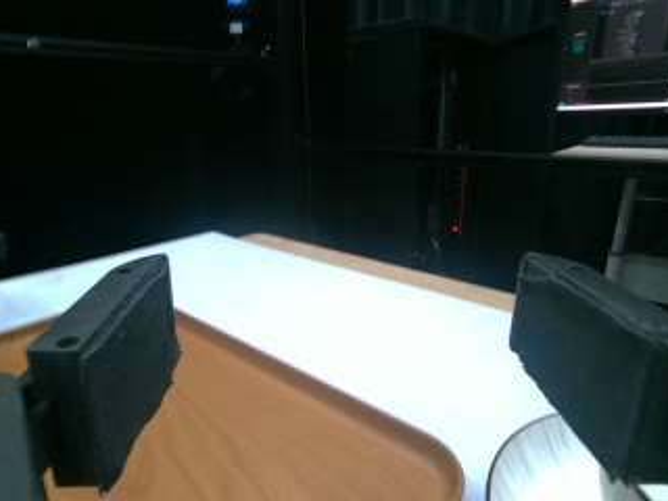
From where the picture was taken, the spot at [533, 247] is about 1.73 meters away.
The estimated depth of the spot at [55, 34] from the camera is 1.08 meters.
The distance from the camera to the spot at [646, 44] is 1.37 meters.
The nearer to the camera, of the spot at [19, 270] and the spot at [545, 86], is the spot at [19, 270].
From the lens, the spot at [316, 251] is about 0.71 meters away.
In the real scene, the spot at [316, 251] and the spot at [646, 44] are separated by 1.28 meters, point to point.
